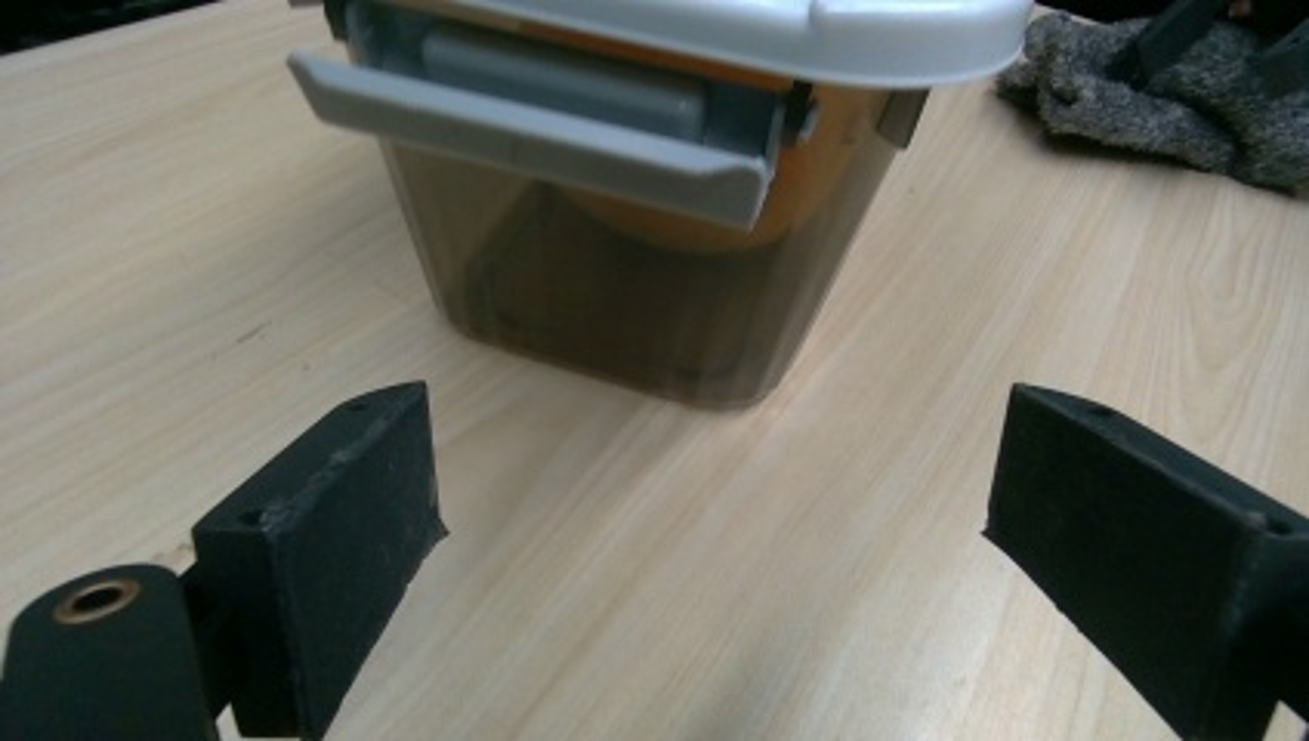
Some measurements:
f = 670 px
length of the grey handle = 8.8 cm
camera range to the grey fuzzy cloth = 34.3 cm
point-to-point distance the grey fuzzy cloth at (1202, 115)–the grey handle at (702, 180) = 37.2 cm
